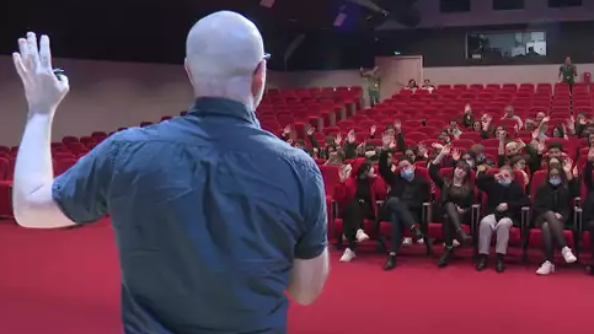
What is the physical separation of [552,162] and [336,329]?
2725 millimetres

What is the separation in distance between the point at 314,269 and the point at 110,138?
412 mm

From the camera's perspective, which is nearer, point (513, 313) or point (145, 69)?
point (513, 313)

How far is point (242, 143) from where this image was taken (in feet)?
3.55

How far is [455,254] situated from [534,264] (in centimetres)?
69

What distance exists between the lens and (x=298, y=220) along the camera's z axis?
1.09 m

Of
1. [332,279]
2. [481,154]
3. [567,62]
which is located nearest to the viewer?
[332,279]

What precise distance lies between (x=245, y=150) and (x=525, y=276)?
467 centimetres

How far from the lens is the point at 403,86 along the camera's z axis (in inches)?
744

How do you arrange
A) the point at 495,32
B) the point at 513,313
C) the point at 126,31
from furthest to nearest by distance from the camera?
the point at 495,32 > the point at 126,31 > the point at 513,313

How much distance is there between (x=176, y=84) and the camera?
49.9 feet

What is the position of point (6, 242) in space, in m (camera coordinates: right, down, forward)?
(-3.00, 0.78, 6.92)

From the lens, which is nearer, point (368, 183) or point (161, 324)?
point (161, 324)

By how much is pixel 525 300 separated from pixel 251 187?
13.3 ft

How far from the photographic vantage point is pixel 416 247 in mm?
6385

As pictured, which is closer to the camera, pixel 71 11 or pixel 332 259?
pixel 332 259

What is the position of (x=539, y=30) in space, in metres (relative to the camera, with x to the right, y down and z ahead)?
(6.53, -3.70, 18.03)

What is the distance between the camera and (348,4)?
15571mm

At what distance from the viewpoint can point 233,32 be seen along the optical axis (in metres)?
1.09

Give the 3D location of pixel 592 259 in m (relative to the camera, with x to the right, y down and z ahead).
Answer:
(2.48, 0.78, 5.59)

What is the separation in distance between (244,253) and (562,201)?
510 cm

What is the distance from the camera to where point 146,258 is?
107 centimetres

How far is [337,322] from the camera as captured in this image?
4263 mm
